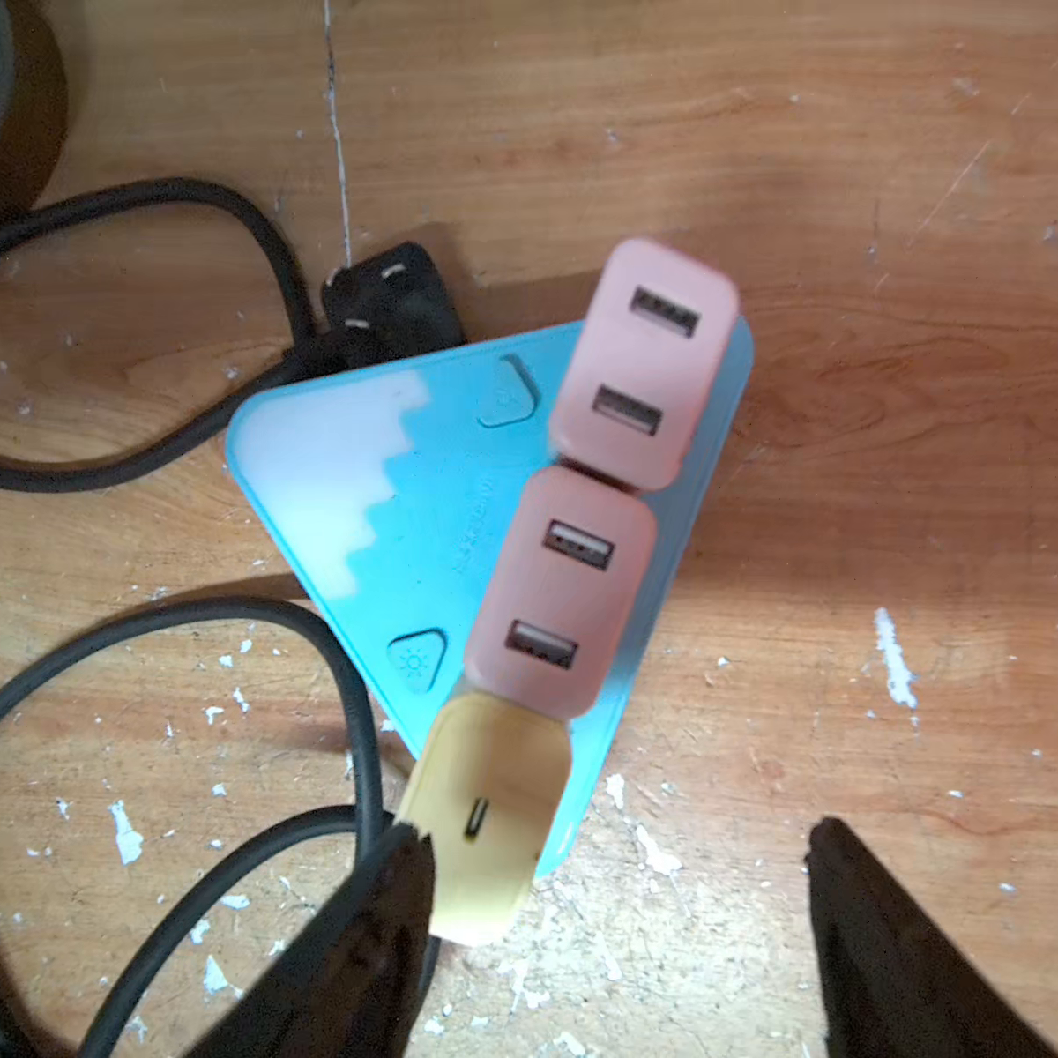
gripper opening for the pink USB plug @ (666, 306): 1in
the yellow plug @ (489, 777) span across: 1in
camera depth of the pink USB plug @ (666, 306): 4in
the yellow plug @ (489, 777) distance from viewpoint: 4in
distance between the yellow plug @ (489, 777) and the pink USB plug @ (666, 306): 3in
